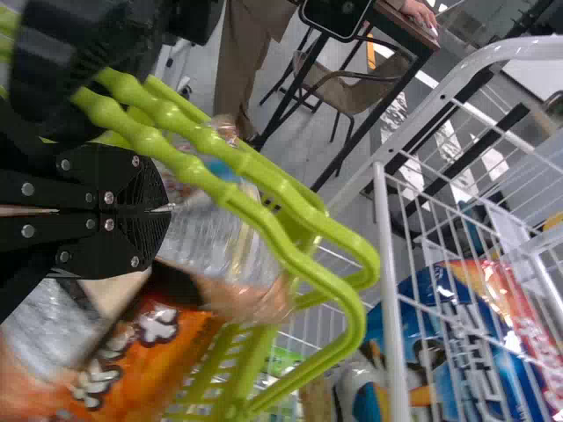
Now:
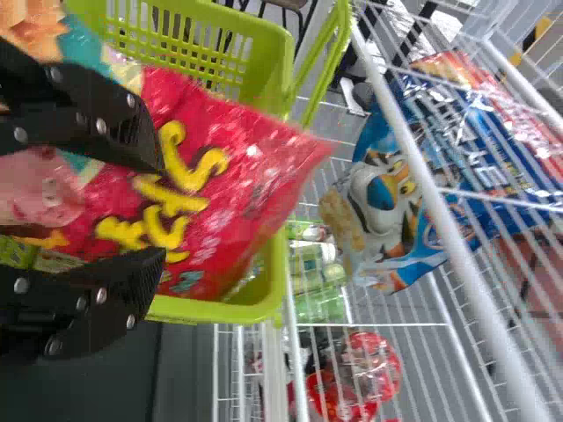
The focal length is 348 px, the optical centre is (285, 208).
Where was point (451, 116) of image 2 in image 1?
[479, 353]
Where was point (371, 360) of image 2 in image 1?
out of view
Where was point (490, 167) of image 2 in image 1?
out of view
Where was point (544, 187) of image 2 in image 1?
out of view
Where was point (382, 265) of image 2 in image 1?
out of view
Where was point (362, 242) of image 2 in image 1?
out of view
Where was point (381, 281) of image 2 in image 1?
out of view
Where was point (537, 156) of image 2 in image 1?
out of view
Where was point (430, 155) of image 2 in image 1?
[442, 394]
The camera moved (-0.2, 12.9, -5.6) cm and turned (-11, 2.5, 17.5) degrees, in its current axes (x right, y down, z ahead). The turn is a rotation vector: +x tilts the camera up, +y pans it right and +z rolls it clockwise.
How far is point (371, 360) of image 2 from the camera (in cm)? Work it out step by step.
In image 1: out of view, so can't triangulate
Depth by eye ≈ 50.9 cm
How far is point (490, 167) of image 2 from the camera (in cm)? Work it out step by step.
In image 1: out of view, so can't triangulate
Depth by eye ≈ 38.3 cm
